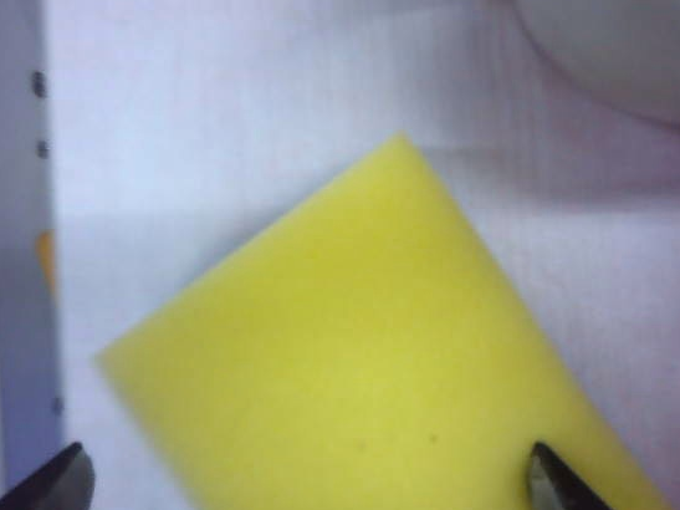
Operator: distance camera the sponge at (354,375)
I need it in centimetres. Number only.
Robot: 9.8
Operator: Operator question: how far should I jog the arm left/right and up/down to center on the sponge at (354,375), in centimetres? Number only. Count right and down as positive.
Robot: [+0.8, -0.9]
